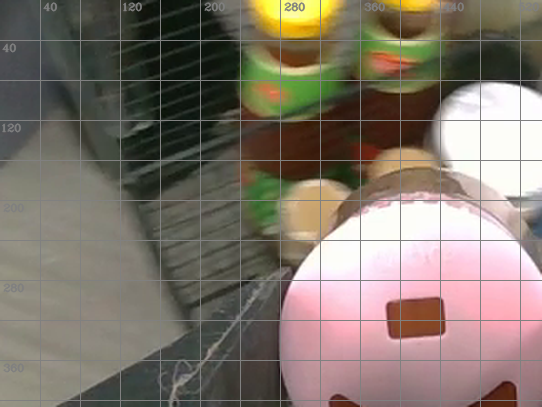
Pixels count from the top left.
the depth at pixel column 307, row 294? around 13.2 cm
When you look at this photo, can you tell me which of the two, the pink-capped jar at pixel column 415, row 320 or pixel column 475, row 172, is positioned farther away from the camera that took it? pixel column 475, row 172
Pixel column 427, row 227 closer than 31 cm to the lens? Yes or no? yes
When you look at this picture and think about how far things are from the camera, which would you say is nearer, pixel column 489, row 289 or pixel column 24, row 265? pixel column 489, row 289
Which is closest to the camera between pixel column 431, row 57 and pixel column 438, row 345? pixel column 438, row 345
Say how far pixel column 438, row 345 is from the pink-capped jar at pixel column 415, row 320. around 0.6 cm
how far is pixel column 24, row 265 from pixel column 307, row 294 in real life around 40.6 cm
